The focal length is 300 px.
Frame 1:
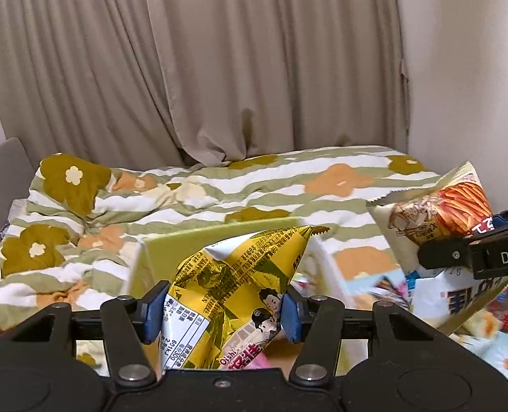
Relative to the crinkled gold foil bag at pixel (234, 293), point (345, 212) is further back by 83 cm.
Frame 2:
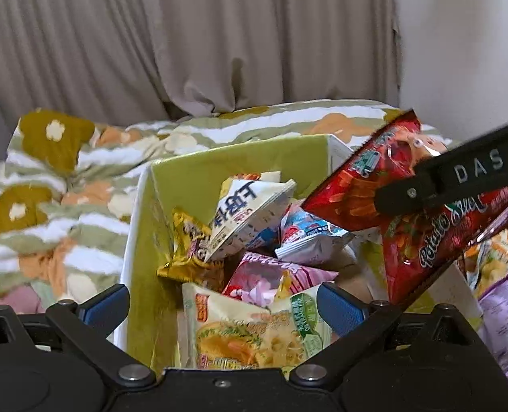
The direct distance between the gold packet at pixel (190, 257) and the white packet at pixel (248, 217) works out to 7 cm.
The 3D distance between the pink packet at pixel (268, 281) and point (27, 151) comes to 107 cm.
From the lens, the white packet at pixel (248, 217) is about 29 cm away.
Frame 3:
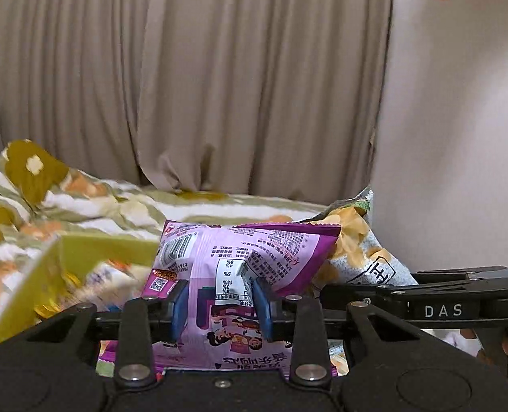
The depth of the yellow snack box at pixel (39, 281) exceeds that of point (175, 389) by 29 cm.
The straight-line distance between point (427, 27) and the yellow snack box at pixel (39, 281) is 161 cm.
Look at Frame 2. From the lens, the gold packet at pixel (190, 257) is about 29 cm away.
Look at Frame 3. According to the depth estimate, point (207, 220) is 118 cm from the camera.
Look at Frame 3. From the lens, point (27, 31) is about 100 cm away.
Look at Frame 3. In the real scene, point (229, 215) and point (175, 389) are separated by 117 cm, point to point.
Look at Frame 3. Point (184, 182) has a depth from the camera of 145 cm.
